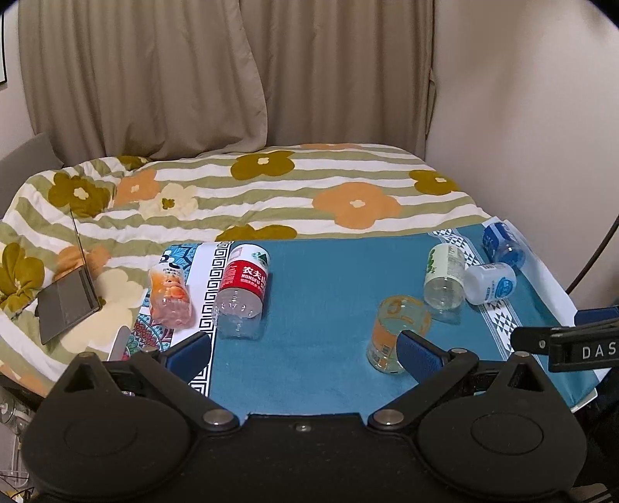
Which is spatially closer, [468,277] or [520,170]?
[468,277]

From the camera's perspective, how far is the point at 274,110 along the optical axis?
51.05 inches

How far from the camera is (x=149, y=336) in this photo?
0.35m

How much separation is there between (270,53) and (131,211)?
37.27 inches

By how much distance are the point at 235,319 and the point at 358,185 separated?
80.4 centimetres

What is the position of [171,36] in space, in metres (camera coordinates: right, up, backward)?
(-0.604, 1.058, -0.891)

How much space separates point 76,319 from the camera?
56.1 centimetres

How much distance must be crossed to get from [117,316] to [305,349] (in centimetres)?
51.8

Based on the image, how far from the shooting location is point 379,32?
1.03 metres

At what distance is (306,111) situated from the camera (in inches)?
52.11

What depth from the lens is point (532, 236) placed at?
79.0 centimetres

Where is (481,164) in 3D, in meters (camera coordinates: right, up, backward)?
(0.754, 0.443, -1.004)

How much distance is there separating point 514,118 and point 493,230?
70.5cm

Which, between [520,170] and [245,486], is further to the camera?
[520,170]

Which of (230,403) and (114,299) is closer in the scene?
(230,403)

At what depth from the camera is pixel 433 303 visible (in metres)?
0.38

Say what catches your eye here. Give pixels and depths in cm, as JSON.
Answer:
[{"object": "laptop", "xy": [67, 302], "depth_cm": 60.7}, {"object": "flowered quilt", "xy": [271, 194], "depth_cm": 97.2}, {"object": "blue mat", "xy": [320, 290], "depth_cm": 41.7}]

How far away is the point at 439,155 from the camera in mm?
1305
